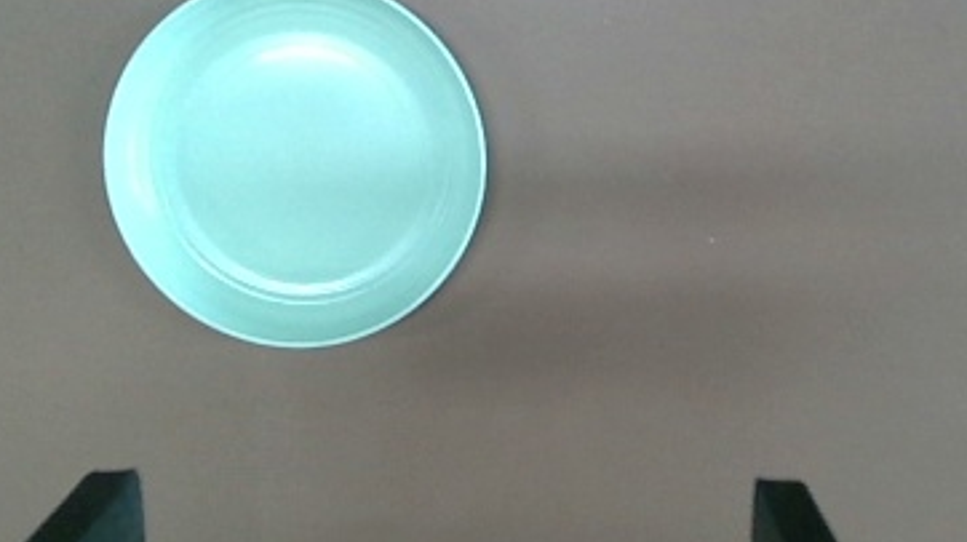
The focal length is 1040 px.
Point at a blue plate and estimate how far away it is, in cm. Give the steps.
Location: (295, 153)
Edges: (105, 160), (484, 160)
Span in pixels = 484 - 105 = 379 px
Physical span: about 19.7 cm
Depth = focal length * physical span / span in pixels = 1040 * 19.7 / 379 = 54.1 cm
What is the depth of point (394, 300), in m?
0.548
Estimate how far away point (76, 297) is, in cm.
56.9
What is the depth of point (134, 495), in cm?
14.8
